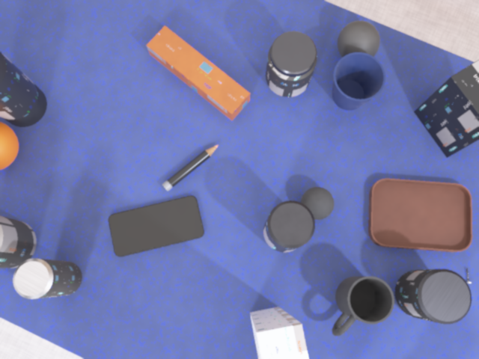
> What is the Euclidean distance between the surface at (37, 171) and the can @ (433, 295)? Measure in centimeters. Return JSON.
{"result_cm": 63.8}
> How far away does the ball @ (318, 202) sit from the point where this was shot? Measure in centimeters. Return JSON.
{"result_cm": 76.0}
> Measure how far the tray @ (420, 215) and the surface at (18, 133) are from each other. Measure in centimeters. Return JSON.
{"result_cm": 67.6}
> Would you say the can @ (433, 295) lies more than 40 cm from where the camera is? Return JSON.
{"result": true}
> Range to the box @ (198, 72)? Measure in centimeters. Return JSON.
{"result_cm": 81.6}
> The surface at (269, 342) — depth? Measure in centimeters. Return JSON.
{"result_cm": 49.5}
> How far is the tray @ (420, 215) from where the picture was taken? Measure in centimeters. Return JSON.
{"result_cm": 80.6}
